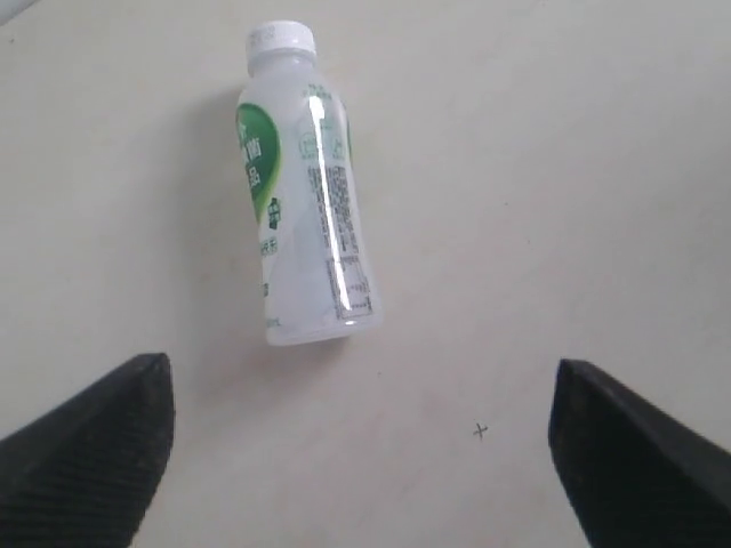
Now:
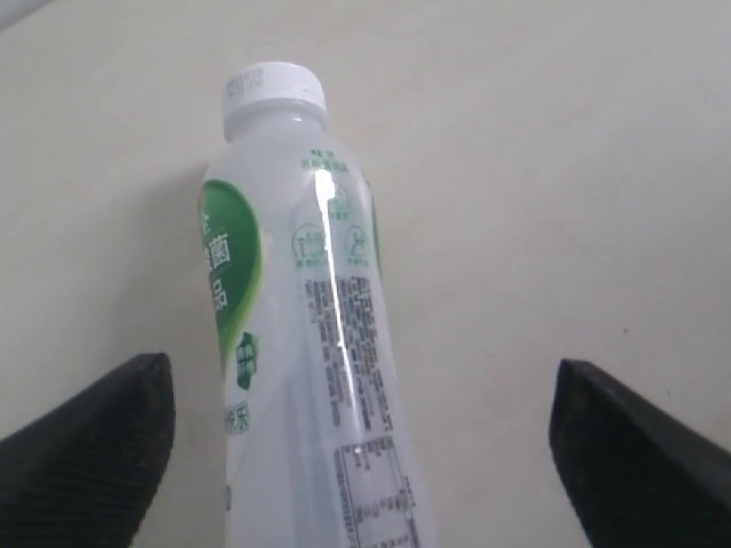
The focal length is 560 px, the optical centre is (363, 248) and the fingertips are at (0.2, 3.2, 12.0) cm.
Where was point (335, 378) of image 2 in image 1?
[326, 223]
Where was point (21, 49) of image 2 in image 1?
out of view
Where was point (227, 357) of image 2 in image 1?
[261, 213]
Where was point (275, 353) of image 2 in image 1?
[291, 209]
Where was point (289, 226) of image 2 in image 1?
[296, 133]
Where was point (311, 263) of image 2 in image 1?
[310, 156]
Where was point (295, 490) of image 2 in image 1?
[305, 279]
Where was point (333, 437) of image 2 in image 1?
[325, 253]
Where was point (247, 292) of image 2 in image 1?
[273, 174]
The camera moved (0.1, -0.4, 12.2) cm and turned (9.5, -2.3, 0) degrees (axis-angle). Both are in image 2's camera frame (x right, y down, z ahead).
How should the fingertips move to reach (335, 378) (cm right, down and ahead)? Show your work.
Same point in image 1: (326, 223)
Lens distortion: small
Without the rotation = (326, 223) rotated by (-9.5, 2.3, 0) degrees = (348, 316)
Parallax in y = 316 − 378 = -62 px
Pixels from centre = 316 − 248 = 68 px
Depth = (focal length × move down − pixels from centre × move ahead) ÷ parallax = (560 × (-0.4) − 68 × 12.2) ÷ (-62) = (-224 − 829.6) ÷ (-62) = -1053.6 ÷ (-62) = 17.0 cm
Right of the camera = (x − centre x) × depth ÷ focal length = (335 − 363) × 17.0 ÷ 560 = -0.8 cm
Down from the camera = (y − centre y) × depth ÷ focal length = (378 − 248) × 17.0 ÷ 560 = 3.9 cm
Offset = (right, down, depth) − fingertips = (-0.8, 3.9, 17.0) − (0.2, 3.2, 12.0) = (-1.0, 0.7, 5.0) cm
Between the fingers? no
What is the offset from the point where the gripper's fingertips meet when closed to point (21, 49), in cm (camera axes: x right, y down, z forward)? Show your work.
Same point in image 1: out of view, so can't triangulate
Depth by eye ≈ 27.3 cm
Right of the camera ≈ -16.5 cm
Down from the camera ≈ -9.6 cm
Offset = (right, down, depth) − fingertips = (-16.5, -9.6, 27.3) − (0.2, 3.2, 12.0) = (-16.7, -12.8, 15.3) cm
Between the fingers? no
